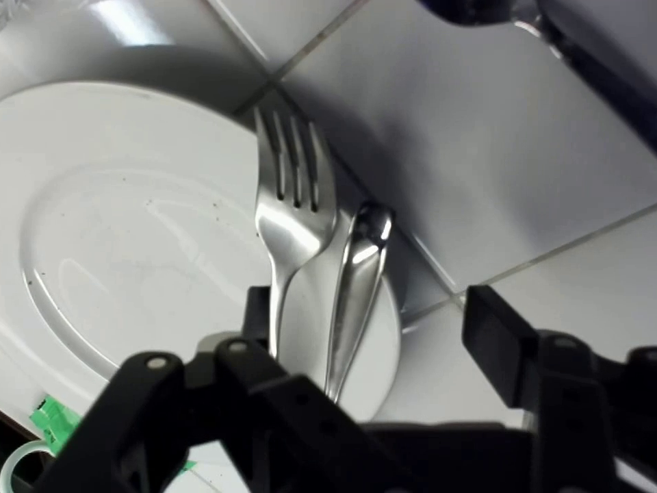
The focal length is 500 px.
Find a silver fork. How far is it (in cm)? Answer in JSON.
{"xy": [294, 216], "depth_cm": 16.0}
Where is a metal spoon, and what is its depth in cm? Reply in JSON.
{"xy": [361, 268], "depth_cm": 17.9}
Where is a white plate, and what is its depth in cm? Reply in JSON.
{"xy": [106, 252], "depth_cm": 22.2}
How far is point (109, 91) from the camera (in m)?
0.160
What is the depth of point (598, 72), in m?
0.144
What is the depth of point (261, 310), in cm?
14.3
